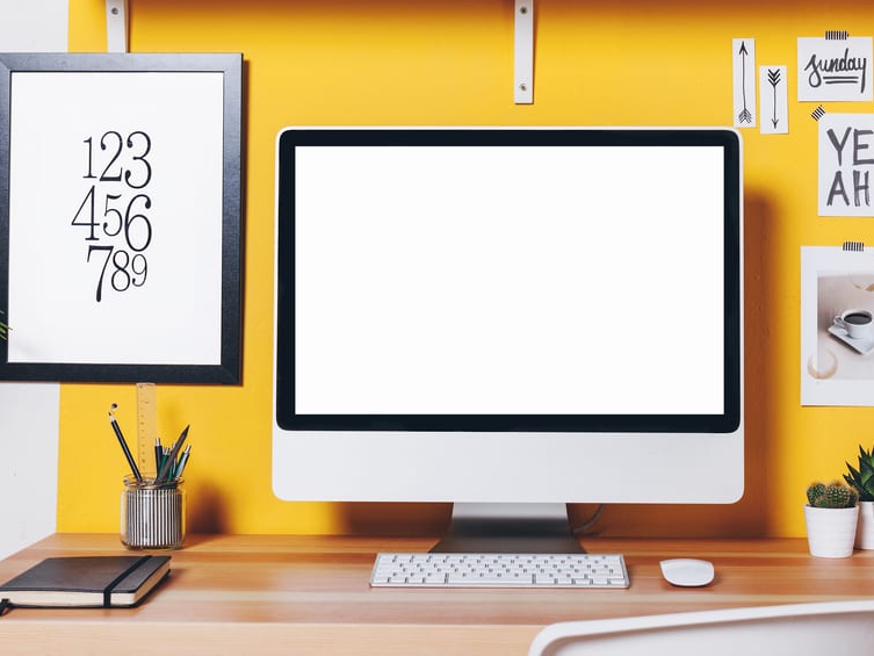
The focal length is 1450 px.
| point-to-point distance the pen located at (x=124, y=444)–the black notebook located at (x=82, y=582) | 0.31m |
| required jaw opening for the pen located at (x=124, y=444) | 0.01m |
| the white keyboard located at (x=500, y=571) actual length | 0.28m |
